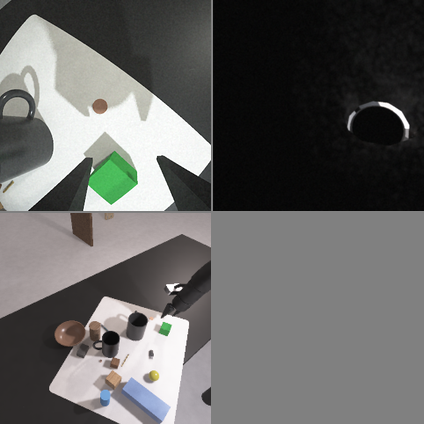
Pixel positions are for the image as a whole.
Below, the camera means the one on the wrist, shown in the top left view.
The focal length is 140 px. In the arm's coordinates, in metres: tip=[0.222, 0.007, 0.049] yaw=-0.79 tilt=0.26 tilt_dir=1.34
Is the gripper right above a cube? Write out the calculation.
Cube: pixel (113, 178)
Spot straight below the gripper: (127, 147)
Error right in the image ≈ -0.013 m
Error up in the image ≈ -0.028 m
Image right, in the arm's axes = (cos(yaw), sin(yaw)) = (cos(-0.79), sin(-0.79)) = (0.704, -0.710)
Image up, in the arm's axes = (-sin(yaw), cos(yaw)) = (0.710, 0.704)
Move = error right × image right + error up × image up = -0.013 × (0.704, -0.710) + (-0.028) × (0.710, 0.704) = (-0.029, -0.010) m
Target = tip + move = (0.222, 0.007) + (-0.029, -0.010) = (0.193, -0.003) m
Length of the move = √((-0.029)² + (-0.010)²) = 0.031 m
Lined up (within 0.02 m)? 0.031 ≥ 0.02, so no
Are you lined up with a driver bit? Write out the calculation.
Driver bit: pixel (8, 186)
Spot straight below the gripper: (127, 147)
Error right in the image ≈ -0.236 m
Error up in the image ≈ -0.107 m
Image right, in the arm's axes = (cos(yaw), sin(yaw)) = (cos(-0.79), sin(-0.79)) = (0.704, -0.710)
Image up, in the arm's axes = (-sin(yaw), cos(yaw)) = (0.710, 0.704)
Move = error right × image right + error up × image up = -0.236 × (0.704, -0.710) + (-0.107) × (0.710, 0.704) = (-0.242, 0.092) m
Target = tip + move = (0.222, 0.007) + (-0.242, 0.092) = (-0.020, 0.099) m
Length of the move = √((-0.242)² + 0.092²) = 0.259 m
Lined up (within 0.02 m)? 0.259 ≥ 0.02, so no
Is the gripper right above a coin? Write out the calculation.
Coin: pixel (99, 106)
Spot straight below the gripper: (127, 147)
Error right in the image ≈ -0.036 m
Error up in the image ≈ 0.054 m
Image right, in the arm's axes = (cos(yaw), sin(yaw)) = (cos(-0.79), sin(-0.79)) = (0.704, -0.710)
Image up, in the arm's axes = (-sin(yaw), cos(yaw)) = (0.710, 0.704)
Move = error right × image right + error up × image up = -0.036 × (0.704, -0.710) + 0.054 × (0.710, 0.704) = (0.013, 0.064) m
Target = tip + move = (0.222, 0.007) + (0.013, 0.064) = (0.235, 0.071) m
Length of the move = √(0.013² + 0.064²) = 0.065 m
Lined up (within 0.02 m)? 0.065 ≥ 0.02, so no
